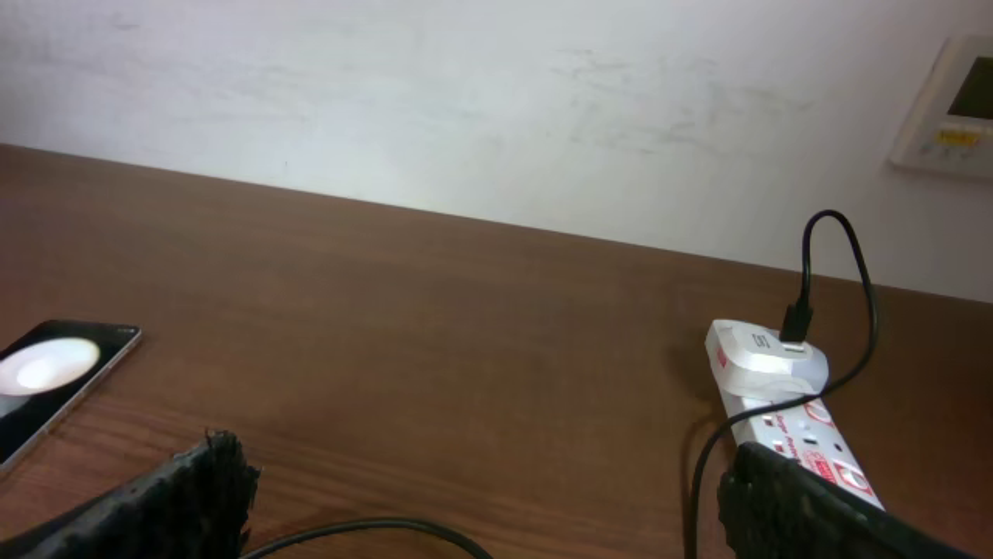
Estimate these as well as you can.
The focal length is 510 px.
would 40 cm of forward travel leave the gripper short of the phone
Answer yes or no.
No
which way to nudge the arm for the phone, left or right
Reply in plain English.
The lateral correction needed for the phone is to the left.
